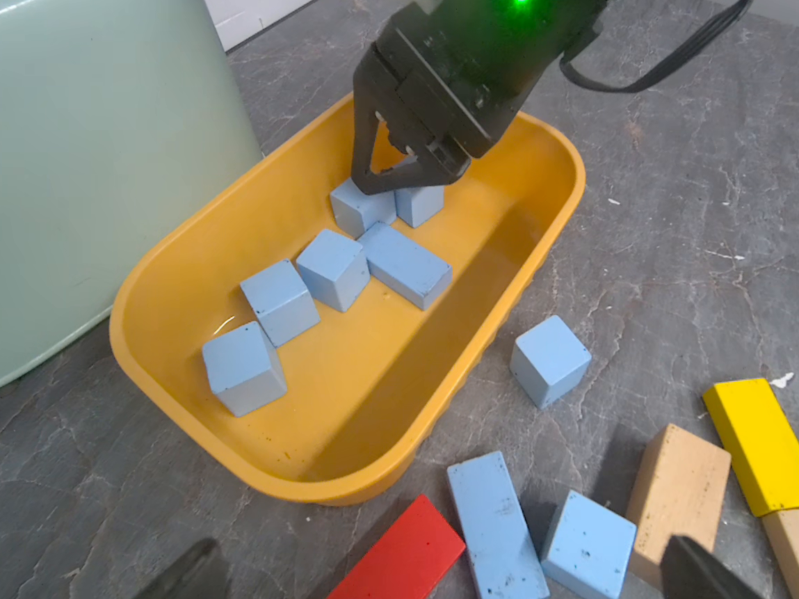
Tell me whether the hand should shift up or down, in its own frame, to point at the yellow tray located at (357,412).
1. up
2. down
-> 2
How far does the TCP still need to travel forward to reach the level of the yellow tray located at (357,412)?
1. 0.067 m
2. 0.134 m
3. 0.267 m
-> 2
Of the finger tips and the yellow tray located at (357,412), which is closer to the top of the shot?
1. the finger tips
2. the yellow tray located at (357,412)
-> 2
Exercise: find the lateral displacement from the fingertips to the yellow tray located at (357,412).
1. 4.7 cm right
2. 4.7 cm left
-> 2
